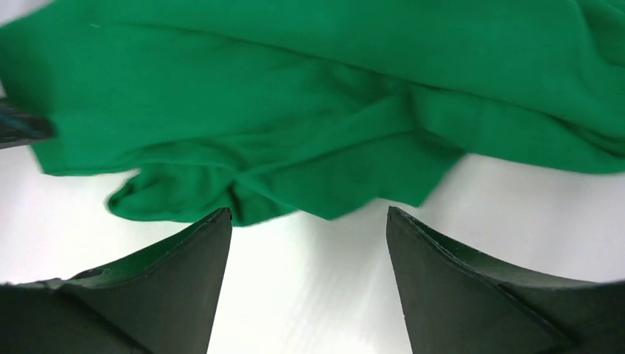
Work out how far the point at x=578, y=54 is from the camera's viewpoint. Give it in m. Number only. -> 0.162
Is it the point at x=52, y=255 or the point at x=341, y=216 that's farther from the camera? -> point at x=52, y=255
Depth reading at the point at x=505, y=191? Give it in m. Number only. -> 0.184
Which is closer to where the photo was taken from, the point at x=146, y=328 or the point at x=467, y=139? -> point at x=146, y=328
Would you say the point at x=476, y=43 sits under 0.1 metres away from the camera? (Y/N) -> N.
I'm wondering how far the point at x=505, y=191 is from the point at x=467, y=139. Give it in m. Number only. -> 0.038
